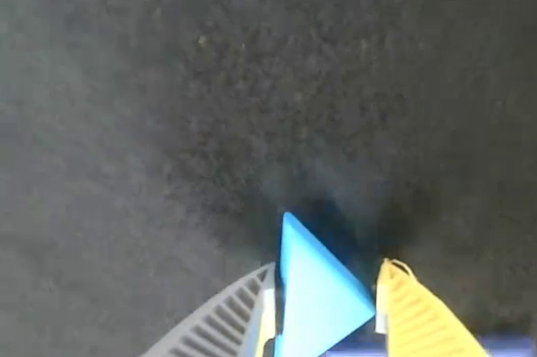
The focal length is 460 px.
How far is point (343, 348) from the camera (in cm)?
13.1
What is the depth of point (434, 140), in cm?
10.4
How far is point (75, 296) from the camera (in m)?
0.116
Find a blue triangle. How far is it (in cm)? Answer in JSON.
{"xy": [329, 304], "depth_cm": 11.1}
